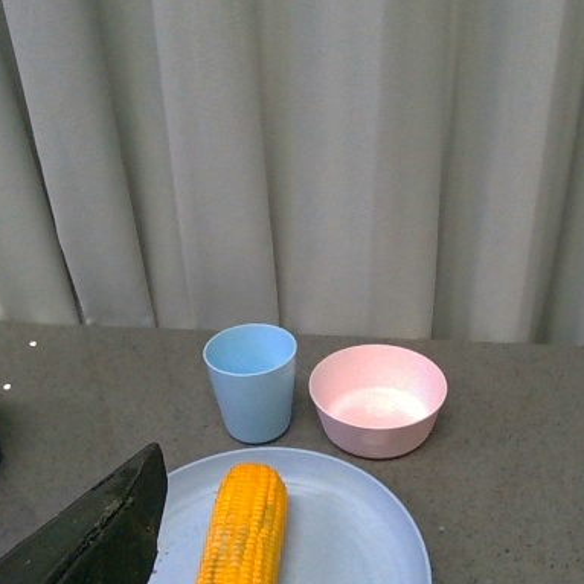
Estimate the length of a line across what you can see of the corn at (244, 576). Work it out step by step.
Physical size ≈ 4.9 cm
Opposite edges: (200, 568), (277, 583)
Size in the image = √((277 − 200)² + (583 − 568)²) = 78 px
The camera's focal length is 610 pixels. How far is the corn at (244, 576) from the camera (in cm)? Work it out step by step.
Distance = focal length × physical size ÷ size in the image = 610 × 4.9 ÷ 78 = 38.3 cm
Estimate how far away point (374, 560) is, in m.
0.417
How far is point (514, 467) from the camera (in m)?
0.507
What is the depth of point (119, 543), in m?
0.083
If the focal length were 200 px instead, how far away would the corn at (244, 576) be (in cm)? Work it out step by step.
Distance = focal length × physical size ÷ size in the image = 200 × 4.9 ÷ 78 = 12.6 cm
